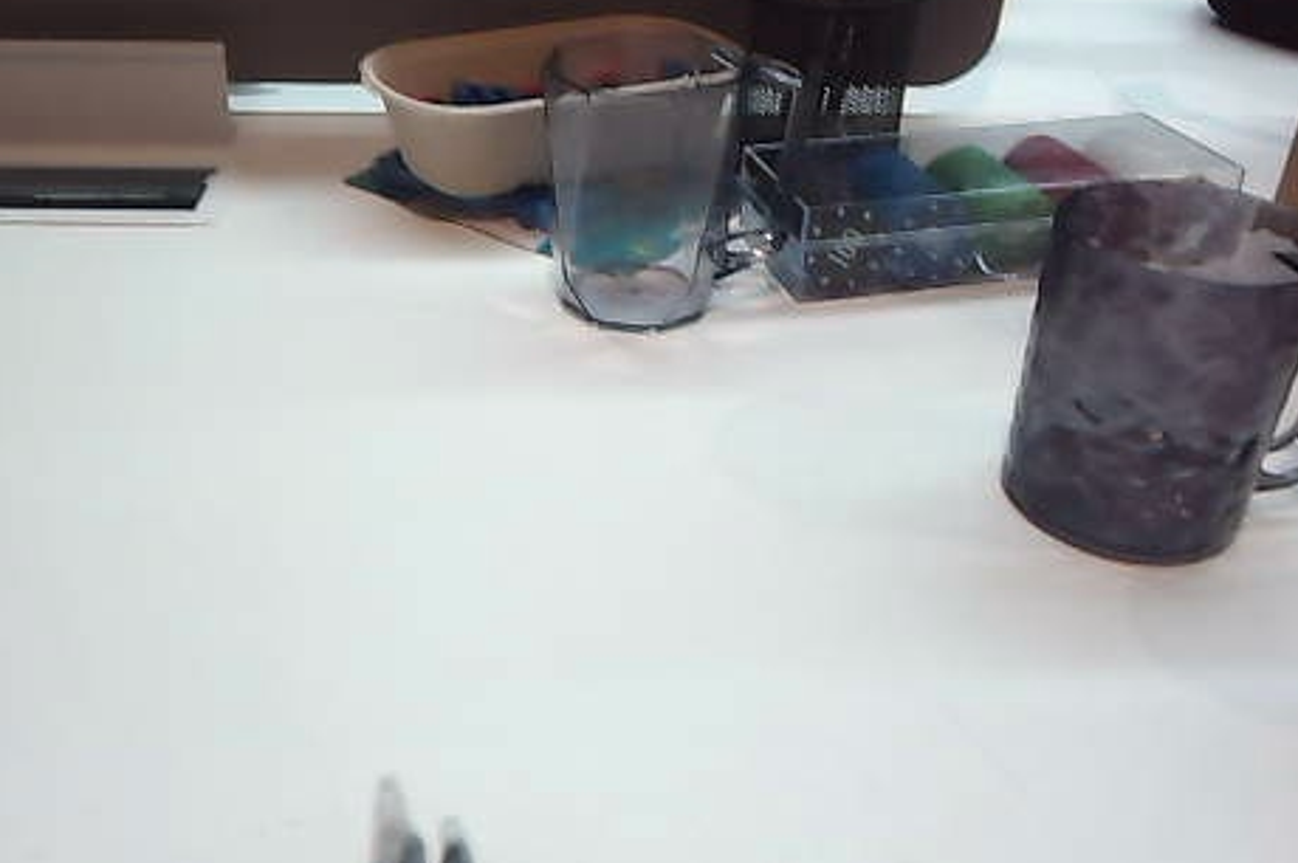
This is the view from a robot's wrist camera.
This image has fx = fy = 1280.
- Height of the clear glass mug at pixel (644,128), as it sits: 10.1 centimeters
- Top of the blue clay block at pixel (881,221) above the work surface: 4.0 centimeters
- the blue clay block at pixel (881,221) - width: 6.8 centimeters
